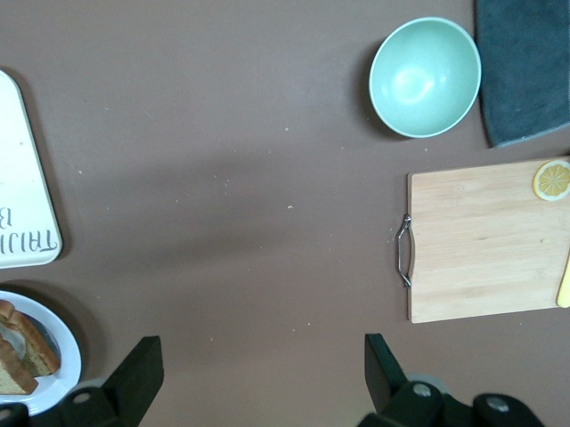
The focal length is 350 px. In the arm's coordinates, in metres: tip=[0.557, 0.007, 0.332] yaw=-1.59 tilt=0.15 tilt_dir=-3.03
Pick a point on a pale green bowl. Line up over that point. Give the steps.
Pale green bowl: pixel (426, 66)
Where the gripper would land: (271, 196)
Offset right in the image ~ 0.198 m
Offset up in the image ~ 0.169 m
Image right, in the arm's axes = (cos(yaw), sin(yaw)) = (cos(-1.59), sin(-1.59)) = (-0.019, -1.000)
Image up, in the arm's axes = (-sin(yaw), cos(yaw)) = (1.000, -0.019)
Move = offset right * image right + offset up * image up = 0.198 * (-0.019, -1.000) + 0.169 * (1.000, -0.019) = (0.165, -0.201) m
New position = tip + move = (0.557, 0.007) + (0.165, -0.201) = (0.722, -0.194) m
Distance to move = sqrt(0.165**2 + (-0.201)**2) = 0.260 m
Lined up before moving (within 0.02 m)? 0.260 >= 0.02, so no
